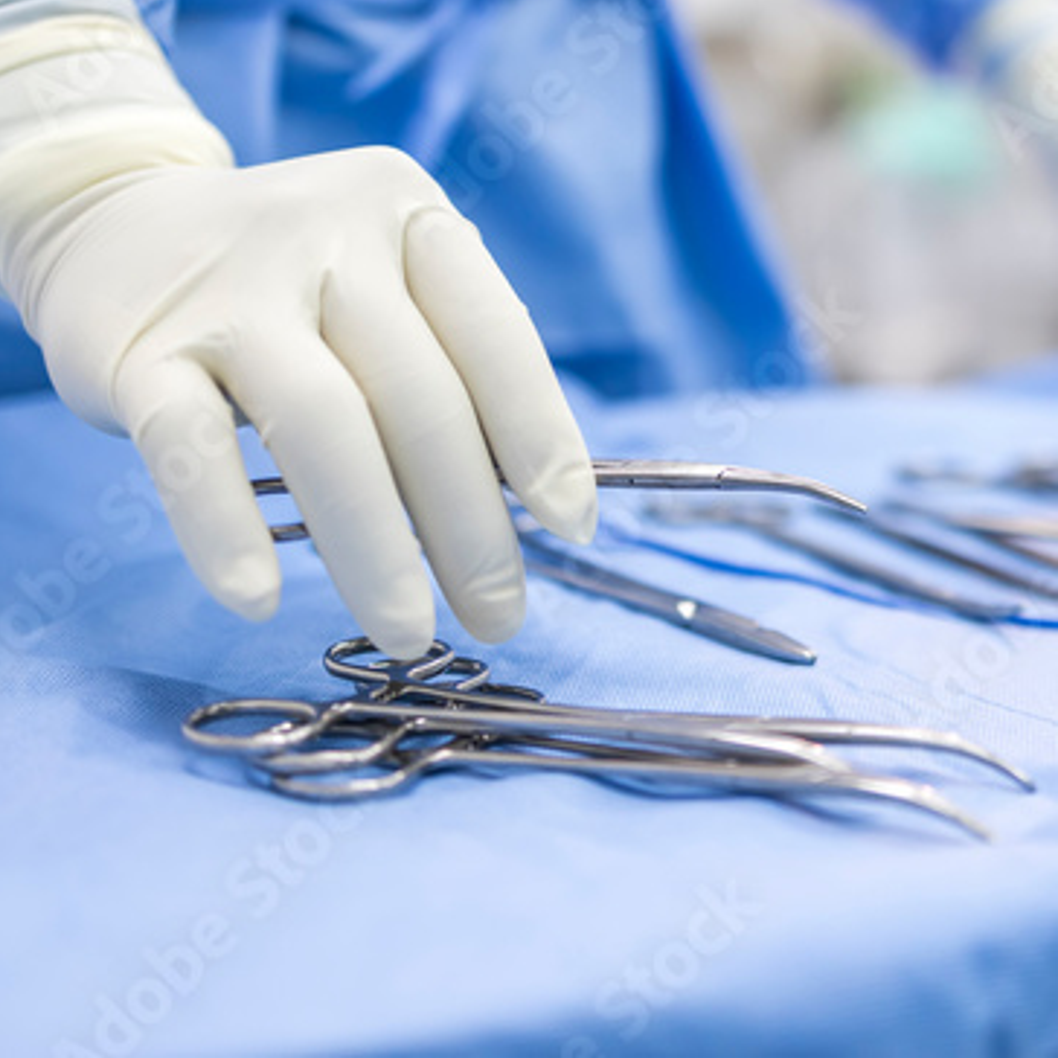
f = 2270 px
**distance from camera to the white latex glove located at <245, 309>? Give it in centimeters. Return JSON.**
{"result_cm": 55.6}

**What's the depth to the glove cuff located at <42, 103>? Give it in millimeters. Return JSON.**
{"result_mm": 611}

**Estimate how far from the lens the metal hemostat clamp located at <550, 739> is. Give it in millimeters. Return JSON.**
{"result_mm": 544}

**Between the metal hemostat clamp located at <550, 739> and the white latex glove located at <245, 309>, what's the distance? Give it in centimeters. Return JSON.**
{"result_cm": 12.8}

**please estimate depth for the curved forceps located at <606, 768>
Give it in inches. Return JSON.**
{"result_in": 20.8}

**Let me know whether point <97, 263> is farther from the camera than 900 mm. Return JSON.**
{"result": false}

